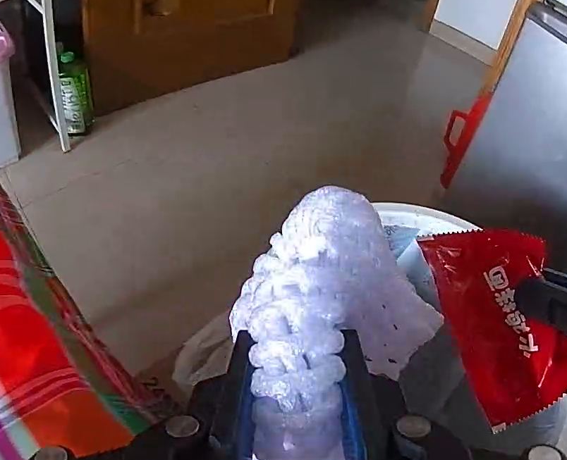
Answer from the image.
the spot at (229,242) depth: 92.1 cm.
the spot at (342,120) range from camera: 134.2 cm.
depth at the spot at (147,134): 112.9 cm.
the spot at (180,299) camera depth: 80.3 cm.
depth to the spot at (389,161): 123.0 cm.
